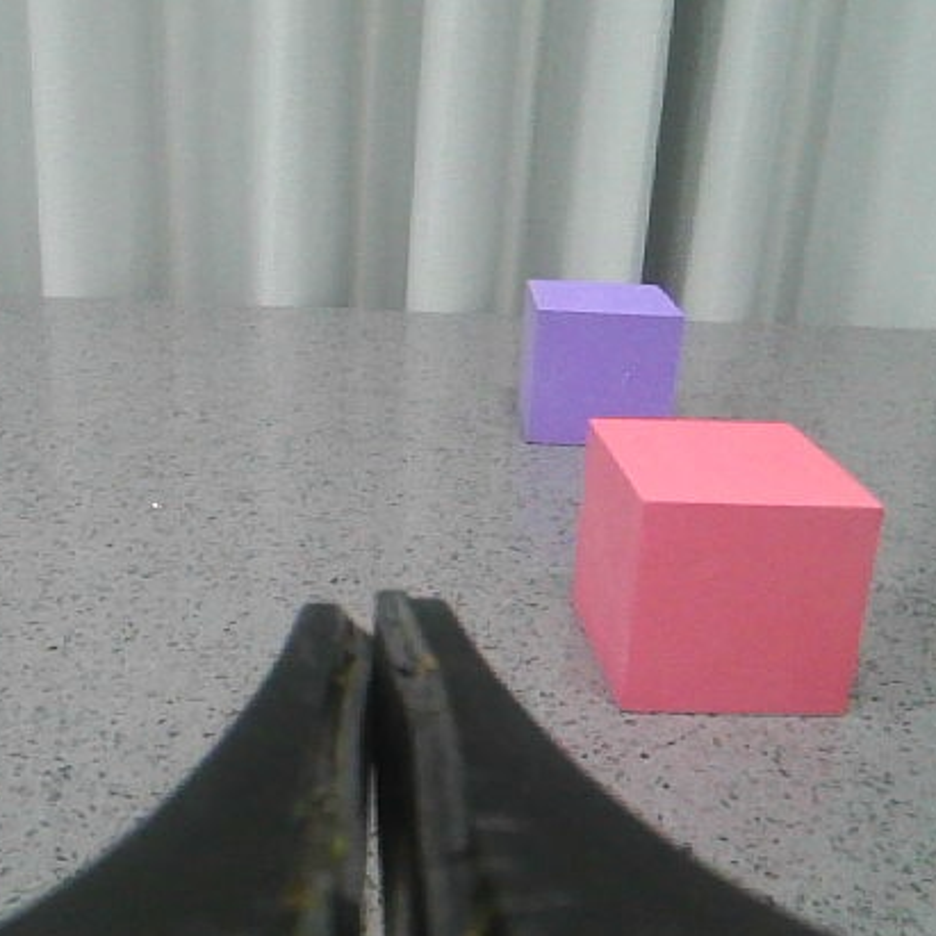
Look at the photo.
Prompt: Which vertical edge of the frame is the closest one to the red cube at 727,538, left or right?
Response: right

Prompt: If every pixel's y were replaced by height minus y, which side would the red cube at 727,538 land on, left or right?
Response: right

